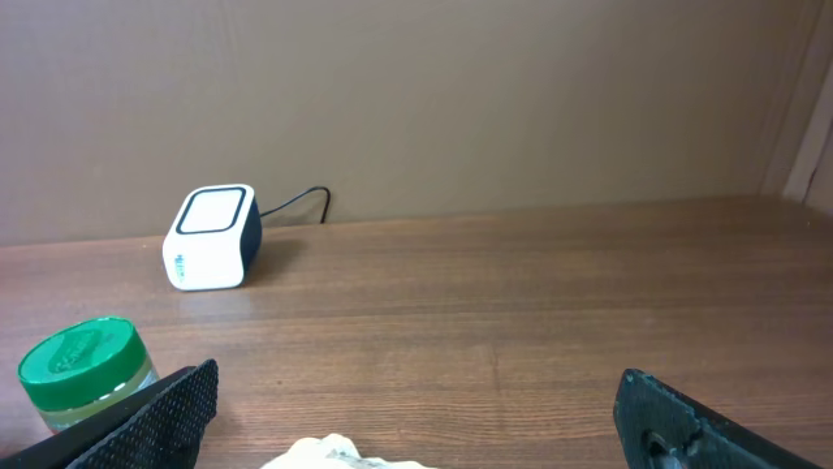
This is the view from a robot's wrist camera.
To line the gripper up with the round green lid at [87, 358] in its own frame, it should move 20.7 cm to the left and 11.1 cm down.
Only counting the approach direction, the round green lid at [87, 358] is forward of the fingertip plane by 13.5 cm.
